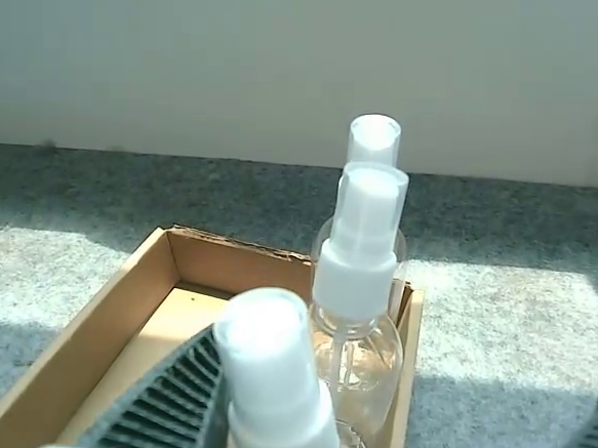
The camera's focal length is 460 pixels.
(1) For the log: distance between the surface at <369, 225> and the surface at <11, 71>? Reply in plain English.
Solution: The distance separating the surface at <369, 225> and the surface at <11, 71> is roughly 15.0 inches.
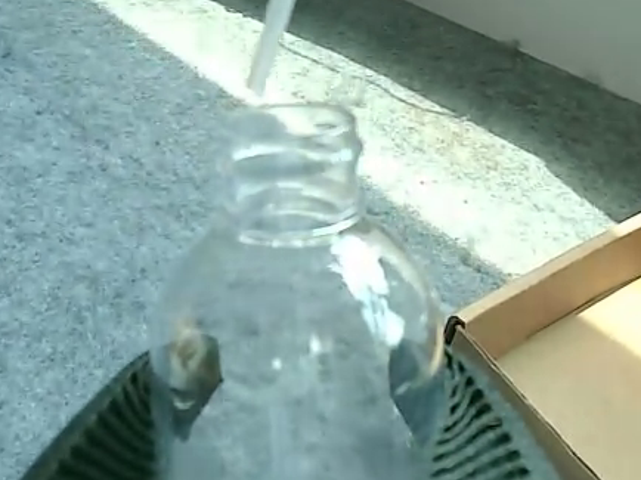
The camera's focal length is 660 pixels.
(2) For the log: distance between the surface at <152, 179> and the surface at <505, 463>? Reply in plain English.
Solution: The distance separating the surface at <152, 179> and the surface at <505, 463> is roughly 10.6 inches.
